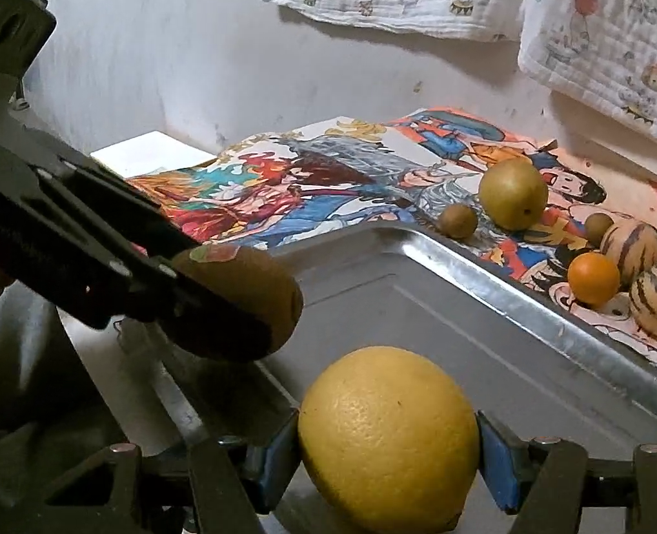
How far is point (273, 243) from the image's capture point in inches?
12.78

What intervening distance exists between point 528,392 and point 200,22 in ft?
3.523

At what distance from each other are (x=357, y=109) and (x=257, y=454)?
0.710 m

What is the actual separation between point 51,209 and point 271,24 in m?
0.813

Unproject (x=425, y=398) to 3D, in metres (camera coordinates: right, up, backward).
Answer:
(0.024, -0.033, -0.116)

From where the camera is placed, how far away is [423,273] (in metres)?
0.299

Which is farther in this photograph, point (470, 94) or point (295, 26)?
point (295, 26)

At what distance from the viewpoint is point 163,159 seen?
1101 mm

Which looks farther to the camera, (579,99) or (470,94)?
(470,94)

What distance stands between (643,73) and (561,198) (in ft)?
0.544

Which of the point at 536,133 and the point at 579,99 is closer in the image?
the point at 579,99

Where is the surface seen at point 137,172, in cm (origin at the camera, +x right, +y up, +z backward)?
(-44.2, 21.9, -103.8)

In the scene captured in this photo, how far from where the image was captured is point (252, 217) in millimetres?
355

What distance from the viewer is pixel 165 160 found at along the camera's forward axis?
1.092 meters

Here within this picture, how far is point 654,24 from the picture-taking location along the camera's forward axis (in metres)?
0.355

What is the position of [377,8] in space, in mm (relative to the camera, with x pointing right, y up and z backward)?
(60, 375, -626)

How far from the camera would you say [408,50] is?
2.063ft

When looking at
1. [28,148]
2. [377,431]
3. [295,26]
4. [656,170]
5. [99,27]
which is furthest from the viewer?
[99,27]

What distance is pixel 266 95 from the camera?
902mm

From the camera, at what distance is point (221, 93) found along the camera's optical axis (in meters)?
1.018

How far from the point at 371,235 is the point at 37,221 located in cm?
22.8

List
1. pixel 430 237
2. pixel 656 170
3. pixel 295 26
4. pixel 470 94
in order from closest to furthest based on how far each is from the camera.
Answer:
1. pixel 430 237
2. pixel 656 170
3. pixel 470 94
4. pixel 295 26

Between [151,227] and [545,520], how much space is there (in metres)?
0.212
